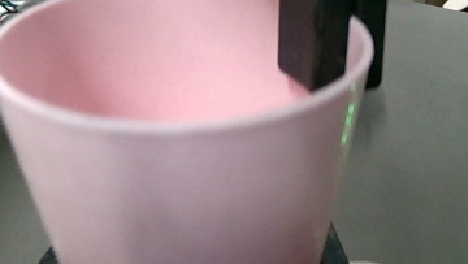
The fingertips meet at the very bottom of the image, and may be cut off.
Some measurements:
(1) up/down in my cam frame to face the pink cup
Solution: up
